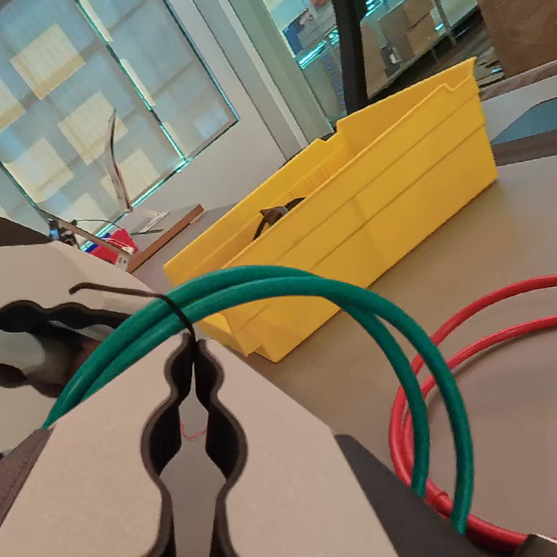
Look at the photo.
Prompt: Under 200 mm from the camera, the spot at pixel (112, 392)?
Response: yep

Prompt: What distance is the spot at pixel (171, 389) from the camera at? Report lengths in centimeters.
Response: 10.2 cm

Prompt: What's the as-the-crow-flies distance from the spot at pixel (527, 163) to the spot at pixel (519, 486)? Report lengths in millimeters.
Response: 364 mm

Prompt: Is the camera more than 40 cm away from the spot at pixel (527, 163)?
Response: yep

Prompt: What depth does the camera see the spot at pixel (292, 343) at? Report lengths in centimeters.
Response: 44.0 cm

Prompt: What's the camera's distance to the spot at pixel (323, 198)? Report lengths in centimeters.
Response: 43.1 cm

